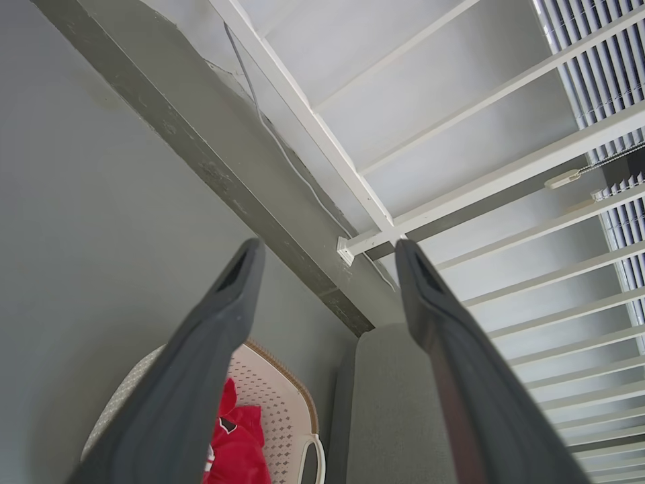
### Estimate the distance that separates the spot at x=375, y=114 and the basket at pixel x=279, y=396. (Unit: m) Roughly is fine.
0.78 metres.

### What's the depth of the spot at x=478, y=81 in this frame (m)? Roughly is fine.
0.86 metres.

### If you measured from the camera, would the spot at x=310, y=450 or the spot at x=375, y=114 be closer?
The spot at x=310, y=450.

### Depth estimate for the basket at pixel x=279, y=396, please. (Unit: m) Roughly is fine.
0.54 metres.

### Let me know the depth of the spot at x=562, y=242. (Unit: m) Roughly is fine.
1.05 metres.

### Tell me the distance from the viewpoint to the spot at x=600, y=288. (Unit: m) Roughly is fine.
1.06 metres.

